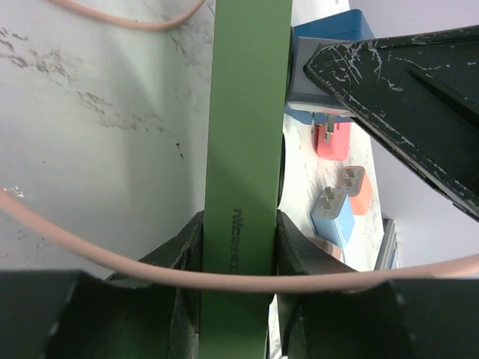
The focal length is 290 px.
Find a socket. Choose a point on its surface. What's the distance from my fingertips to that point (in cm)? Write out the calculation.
Where the fingertips would meet: at (240, 217), depth ~ 14.9 cm
Socket: at (353, 179), depth ~ 32.5 cm
Forward = object depth - fingertip depth = 32.5 - 14.9 = 17.6 cm
Right of the fingertips ~ 12.4 cm
Down from the fingertips ~ -2.0 cm
Distance = sqrt(forward**2 + right**2 + down**2) = sqrt(17.6**2 + 12.4**2 + (-2.0)**2) = 21.6 cm
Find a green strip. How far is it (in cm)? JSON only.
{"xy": [251, 28], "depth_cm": 10.6}
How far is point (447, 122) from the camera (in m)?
0.101
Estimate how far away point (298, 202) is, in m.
0.256
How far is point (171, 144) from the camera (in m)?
0.144
